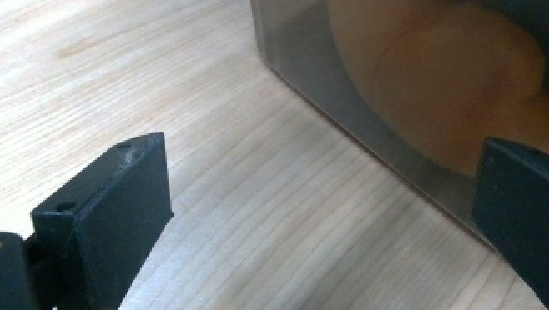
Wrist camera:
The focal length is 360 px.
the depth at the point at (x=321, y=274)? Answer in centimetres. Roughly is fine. It's roughly 14 centimetres from the lens.
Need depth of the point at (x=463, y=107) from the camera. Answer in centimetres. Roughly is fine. Somewhere near 9 centimetres.
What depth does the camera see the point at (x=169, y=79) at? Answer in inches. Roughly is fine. It's about 7 inches away.
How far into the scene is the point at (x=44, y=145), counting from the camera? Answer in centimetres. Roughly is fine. Roughly 16 centimetres.
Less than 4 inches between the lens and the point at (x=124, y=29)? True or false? False.
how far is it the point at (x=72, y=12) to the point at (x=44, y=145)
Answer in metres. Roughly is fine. Roughly 0.09 metres.
